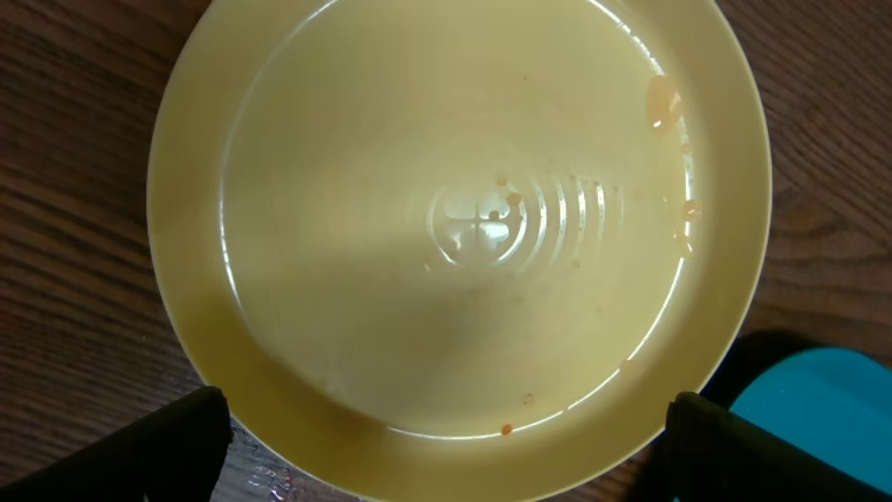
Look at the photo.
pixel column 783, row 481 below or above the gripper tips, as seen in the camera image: below
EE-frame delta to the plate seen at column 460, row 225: 0.01 m to the right; 0.01 m up; 0.08 m forward
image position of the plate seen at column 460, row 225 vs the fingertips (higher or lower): higher
